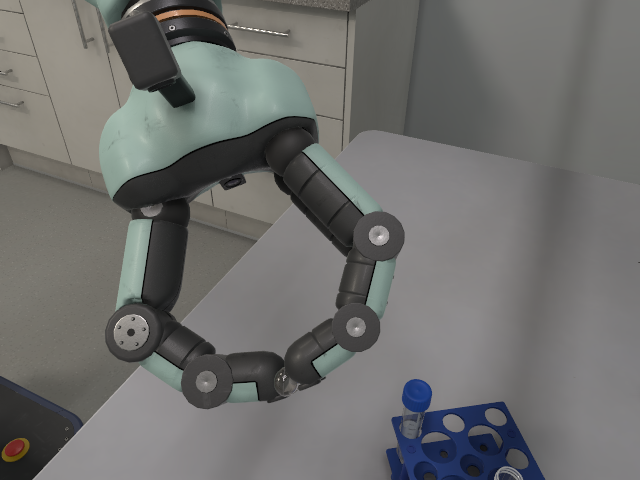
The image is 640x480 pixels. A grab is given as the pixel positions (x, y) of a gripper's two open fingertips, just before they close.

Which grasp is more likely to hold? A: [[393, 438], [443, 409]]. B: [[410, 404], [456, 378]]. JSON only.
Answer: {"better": "A", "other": "finger_hits_object"}

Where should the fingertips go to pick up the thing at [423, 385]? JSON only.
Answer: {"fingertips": [[384, 407], [440, 423]]}

